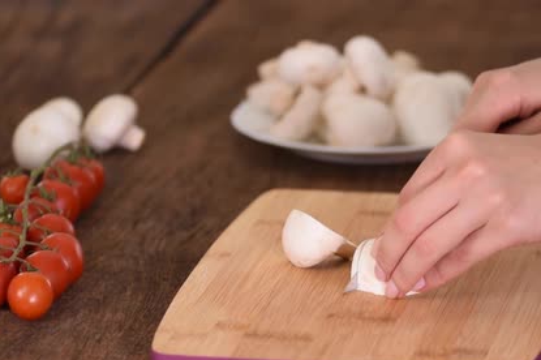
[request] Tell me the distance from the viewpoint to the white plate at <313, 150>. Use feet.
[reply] 4.6
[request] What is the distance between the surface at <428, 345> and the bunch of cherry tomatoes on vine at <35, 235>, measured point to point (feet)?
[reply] 1.0
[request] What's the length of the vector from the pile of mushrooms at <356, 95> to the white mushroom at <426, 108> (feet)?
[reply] 0.2
